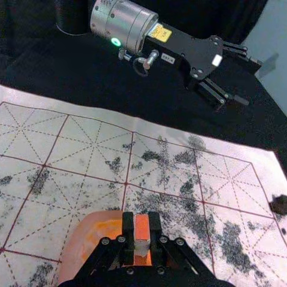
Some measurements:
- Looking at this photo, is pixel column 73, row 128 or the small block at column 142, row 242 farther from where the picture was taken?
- Pixel column 73, row 128.
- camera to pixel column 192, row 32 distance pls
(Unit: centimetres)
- 81.2 cm.
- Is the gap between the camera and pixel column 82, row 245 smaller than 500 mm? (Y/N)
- Y.
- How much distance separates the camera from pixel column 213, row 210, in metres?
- 0.289 m.
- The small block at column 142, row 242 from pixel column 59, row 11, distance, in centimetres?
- 30.5 cm.
